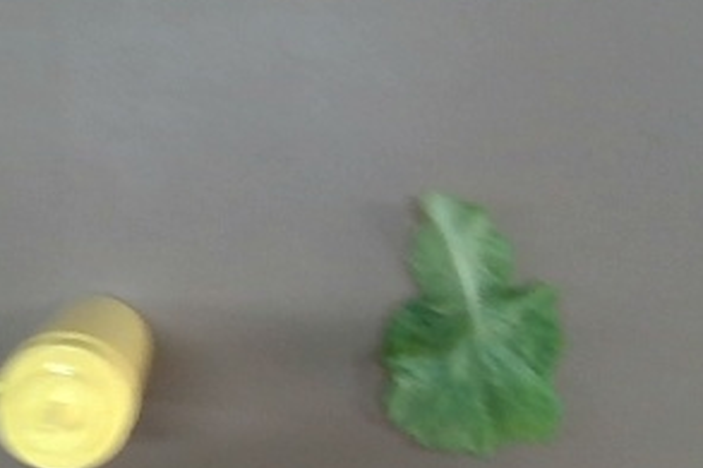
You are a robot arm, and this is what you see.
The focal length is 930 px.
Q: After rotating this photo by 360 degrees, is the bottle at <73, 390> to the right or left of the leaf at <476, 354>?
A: left
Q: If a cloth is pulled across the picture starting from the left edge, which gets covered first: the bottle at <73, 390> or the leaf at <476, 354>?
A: the bottle
